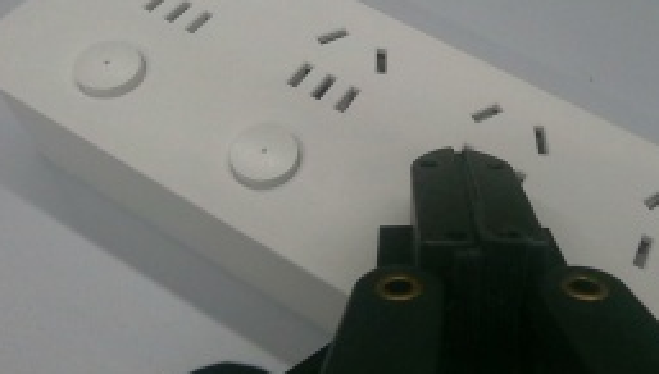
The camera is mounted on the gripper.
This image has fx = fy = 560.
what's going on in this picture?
a black robot gripper is held over a white power strip with slotted sockets and round buttons, lying on a pale surface.
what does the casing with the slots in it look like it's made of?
white plastic, by the look of it
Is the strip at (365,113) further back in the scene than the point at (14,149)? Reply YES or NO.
NO
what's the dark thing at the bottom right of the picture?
a black gripper
